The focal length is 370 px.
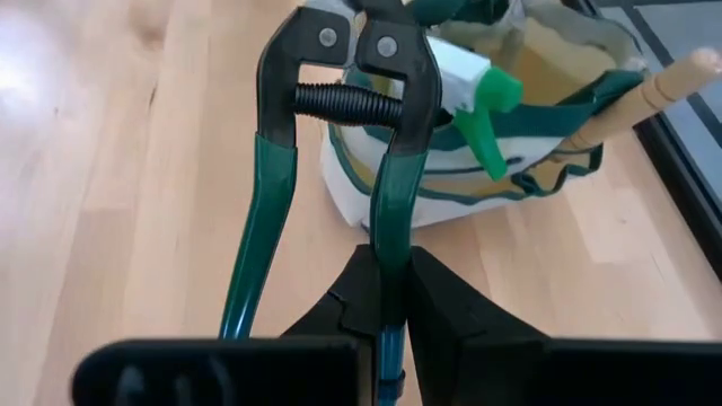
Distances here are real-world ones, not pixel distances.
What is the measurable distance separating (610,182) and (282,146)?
350mm

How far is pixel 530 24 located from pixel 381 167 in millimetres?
217

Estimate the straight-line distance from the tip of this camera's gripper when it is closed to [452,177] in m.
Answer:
0.12

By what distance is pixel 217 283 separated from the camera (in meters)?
0.28

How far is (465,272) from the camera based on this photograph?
11.54 inches

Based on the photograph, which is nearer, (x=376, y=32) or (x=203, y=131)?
(x=376, y=32)

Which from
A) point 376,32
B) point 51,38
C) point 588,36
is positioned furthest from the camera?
point 51,38

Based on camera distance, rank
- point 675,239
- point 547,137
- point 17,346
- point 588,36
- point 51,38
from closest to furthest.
point 547,137 → point 588,36 → point 17,346 → point 675,239 → point 51,38

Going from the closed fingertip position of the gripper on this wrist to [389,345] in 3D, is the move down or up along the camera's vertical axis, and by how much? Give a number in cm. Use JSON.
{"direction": "down", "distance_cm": 1.9}

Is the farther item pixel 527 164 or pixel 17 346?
pixel 17 346

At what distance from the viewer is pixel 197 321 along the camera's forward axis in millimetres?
268

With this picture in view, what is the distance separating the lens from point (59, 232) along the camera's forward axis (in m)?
0.29

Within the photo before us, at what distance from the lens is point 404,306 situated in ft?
0.32

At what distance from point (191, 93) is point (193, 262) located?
0.18 metres

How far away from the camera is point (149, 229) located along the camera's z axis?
0.30 m

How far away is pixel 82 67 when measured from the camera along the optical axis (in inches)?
14.79

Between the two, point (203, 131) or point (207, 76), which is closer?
point (203, 131)

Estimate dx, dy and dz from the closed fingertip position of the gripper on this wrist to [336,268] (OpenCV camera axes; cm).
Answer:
(-2.9, 3.5, 18.1)

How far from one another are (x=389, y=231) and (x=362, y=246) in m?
0.01

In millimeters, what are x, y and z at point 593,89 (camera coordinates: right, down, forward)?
(131, -62, 203)

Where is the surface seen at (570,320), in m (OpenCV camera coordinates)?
(0.162, 0.092, 0.279)

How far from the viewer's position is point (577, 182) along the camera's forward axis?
0.34 metres

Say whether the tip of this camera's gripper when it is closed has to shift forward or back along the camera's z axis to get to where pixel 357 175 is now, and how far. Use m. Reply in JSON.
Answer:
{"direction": "forward", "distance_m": 0.107}

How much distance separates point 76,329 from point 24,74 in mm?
280

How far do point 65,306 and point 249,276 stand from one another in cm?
25.9

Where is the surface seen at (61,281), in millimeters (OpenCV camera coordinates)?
(-228, 62, 277)

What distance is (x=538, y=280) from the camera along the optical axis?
292 mm
